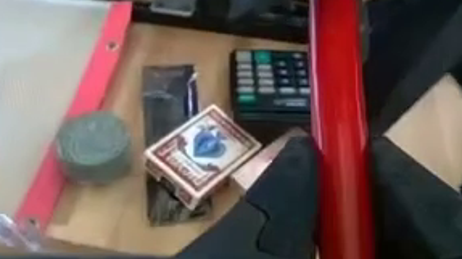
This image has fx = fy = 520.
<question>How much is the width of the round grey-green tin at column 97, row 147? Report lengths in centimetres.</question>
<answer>6.5 cm</answer>
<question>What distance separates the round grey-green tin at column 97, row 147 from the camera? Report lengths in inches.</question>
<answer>18.2 in</answer>
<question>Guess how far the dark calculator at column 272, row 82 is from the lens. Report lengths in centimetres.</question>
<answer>56.0 cm</answer>
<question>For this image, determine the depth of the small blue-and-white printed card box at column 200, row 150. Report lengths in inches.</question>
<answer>19.3 in</answer>
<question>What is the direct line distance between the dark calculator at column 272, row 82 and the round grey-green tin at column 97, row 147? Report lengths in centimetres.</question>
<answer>19.0 cm</answer>
